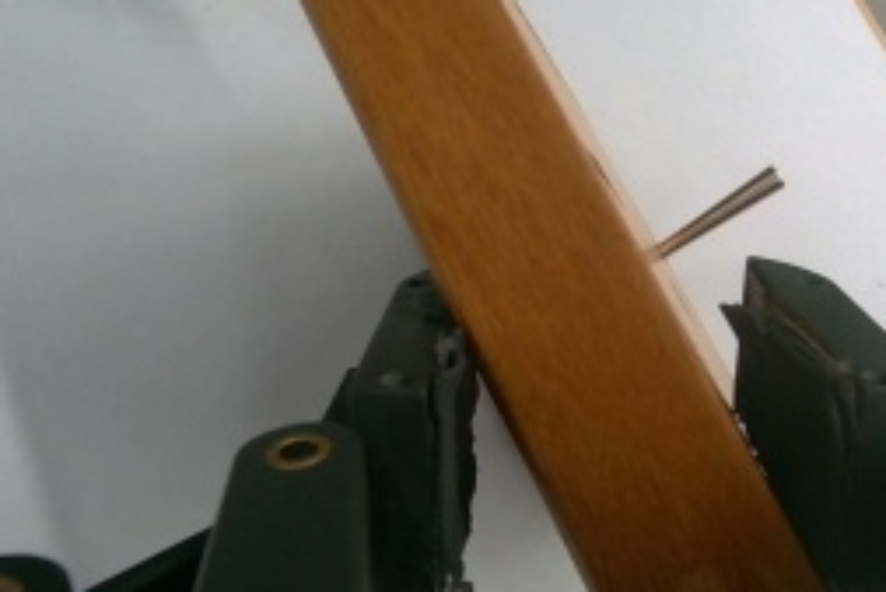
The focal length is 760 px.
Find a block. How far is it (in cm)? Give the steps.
Pixel: (506, 176)
Endpoints: (449, 303), (623, 214)
Size in the image = sqrt((623 - 449)^2 + (303 - 214)^2) = 195 px
Physical size: about 2.1 cm
Depth = focal length * physical size / size in the image = 760 * 2.1 / 195 = 8.2 cm
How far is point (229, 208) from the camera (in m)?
0.19
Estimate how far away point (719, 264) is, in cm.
28.1
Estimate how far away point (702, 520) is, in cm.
7.7
